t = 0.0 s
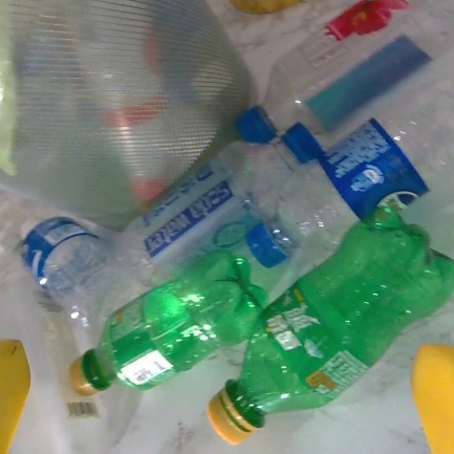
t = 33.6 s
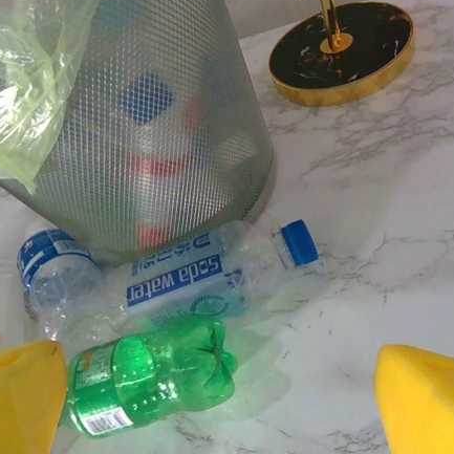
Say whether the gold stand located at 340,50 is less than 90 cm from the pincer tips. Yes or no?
Yes
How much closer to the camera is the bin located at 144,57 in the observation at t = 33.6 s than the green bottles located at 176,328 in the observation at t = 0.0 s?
3.7 cm
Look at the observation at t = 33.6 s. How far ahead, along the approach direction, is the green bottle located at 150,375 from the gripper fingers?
12.4 cm
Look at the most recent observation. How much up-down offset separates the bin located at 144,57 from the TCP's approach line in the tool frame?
Up: 5.2 cm
